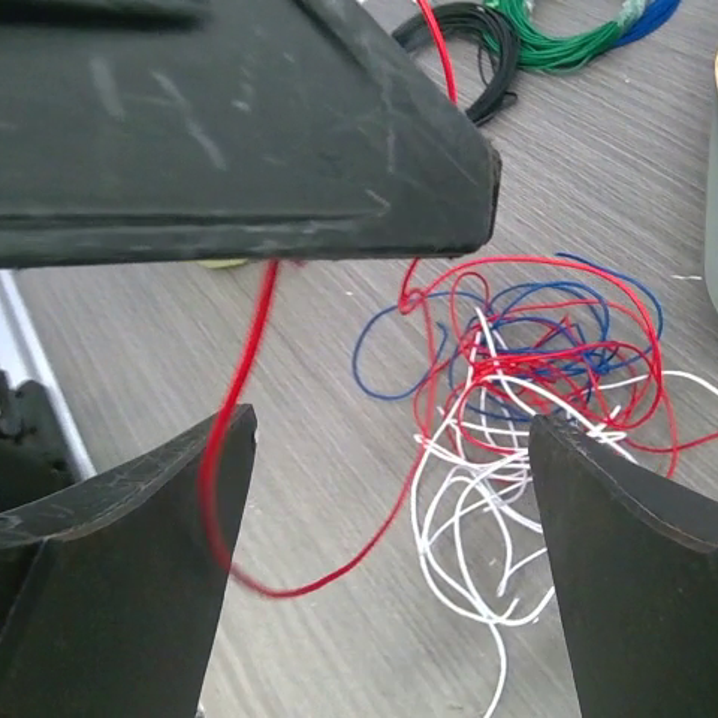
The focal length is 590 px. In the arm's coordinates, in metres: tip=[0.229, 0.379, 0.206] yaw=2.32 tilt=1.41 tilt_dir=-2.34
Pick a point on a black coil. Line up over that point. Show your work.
Black coil: at (482, 26)
Where the gripper would land: (498, 567)
Error right in the image ≈ 0.027 m, ignoring height (the point only appears left of the landing spot because of the viewpoint)
Error up in the image ≈ 0.411 m
Image right, in the arm's axes = (cos(yaw), sin(yaw)) = (cos(2.32), sin(2.32)) = (-0.681, 0.732)
Image up, in the arm's axes = (-sin(yaw), cos(yaw)) = (-0.732, -0.681)
Move = error right × image right + error up × image up = 0.027 × (-0.681, 0.732) + 0.411 × (-0.732, -0.681) = (-0.319, -0.260) m
New position = tip + move = (0.229, 0.379) + (-0.319, -0.260) = (-0.090, 0.119) m
Distance to move = √((-0.319)² + (-0.260)²) = 0.412 m
Already lined up (within 0.02 m)? 0.412 ≥ 0.02, so no
